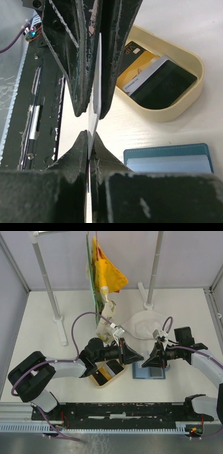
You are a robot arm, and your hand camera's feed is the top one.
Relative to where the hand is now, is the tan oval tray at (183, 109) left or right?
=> Right
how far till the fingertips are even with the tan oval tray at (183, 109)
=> Around 0.086 metres
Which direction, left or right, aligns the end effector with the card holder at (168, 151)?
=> Right
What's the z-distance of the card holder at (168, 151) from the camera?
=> Around 0.253 metres
